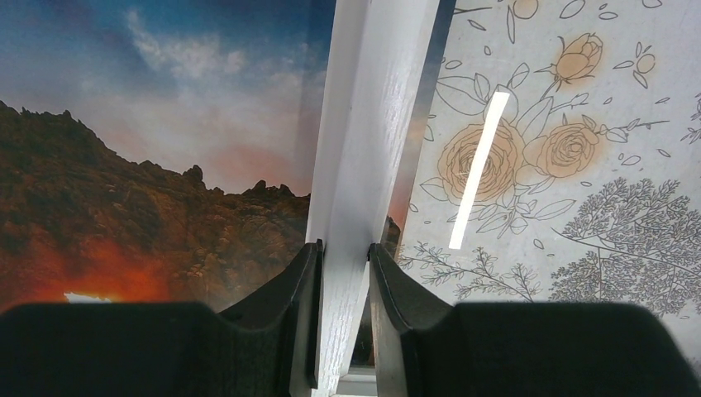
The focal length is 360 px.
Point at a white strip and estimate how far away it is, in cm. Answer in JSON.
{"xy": [498, 103], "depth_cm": 15.0}
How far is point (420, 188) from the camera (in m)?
0.17
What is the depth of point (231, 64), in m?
0.13
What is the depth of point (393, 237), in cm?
17.3
